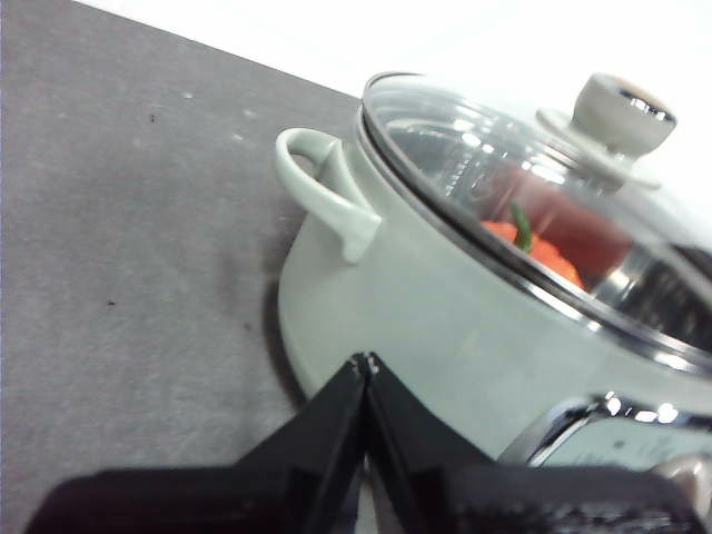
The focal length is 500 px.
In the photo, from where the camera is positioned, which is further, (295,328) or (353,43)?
(353,43)

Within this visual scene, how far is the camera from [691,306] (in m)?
0.30

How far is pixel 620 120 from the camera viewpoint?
231 mm

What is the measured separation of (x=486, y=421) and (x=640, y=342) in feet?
0.20

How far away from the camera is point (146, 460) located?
0.722 feet

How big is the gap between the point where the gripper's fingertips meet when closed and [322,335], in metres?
0.11

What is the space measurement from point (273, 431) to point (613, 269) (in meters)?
0.23

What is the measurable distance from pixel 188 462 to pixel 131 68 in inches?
17.87

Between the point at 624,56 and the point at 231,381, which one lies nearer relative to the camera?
the point at 231,381

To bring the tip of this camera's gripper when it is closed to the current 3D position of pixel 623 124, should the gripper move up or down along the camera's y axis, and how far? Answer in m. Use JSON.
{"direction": "up", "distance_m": 0.092}

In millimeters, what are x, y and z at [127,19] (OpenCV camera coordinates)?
(-301, -315, 643)

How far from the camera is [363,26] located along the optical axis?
0.73m

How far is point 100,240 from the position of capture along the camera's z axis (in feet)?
1.02

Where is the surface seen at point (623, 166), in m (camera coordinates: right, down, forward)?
(0.120, -0.047, 0.235)

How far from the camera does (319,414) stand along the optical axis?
0.314 feet

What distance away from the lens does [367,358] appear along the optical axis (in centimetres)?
12.7

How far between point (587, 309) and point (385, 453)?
0.11 metres

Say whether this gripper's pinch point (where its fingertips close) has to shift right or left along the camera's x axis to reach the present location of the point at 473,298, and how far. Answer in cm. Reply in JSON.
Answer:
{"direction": "right", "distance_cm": 4.0}

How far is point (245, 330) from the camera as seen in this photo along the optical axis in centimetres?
30.1

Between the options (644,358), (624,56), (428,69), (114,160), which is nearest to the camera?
(644,358)

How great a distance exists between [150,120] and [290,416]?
32.3cm

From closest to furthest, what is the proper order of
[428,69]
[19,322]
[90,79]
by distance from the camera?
[19,322] < [90,79] < [428,69]

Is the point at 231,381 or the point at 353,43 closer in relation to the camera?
the point at 231,381

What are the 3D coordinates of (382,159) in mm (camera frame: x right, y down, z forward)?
(7, -46, 212)

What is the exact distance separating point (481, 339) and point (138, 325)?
0.19m

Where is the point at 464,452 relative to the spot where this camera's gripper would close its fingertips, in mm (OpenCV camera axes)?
(16, 3, -50)

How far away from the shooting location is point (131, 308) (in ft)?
0.92
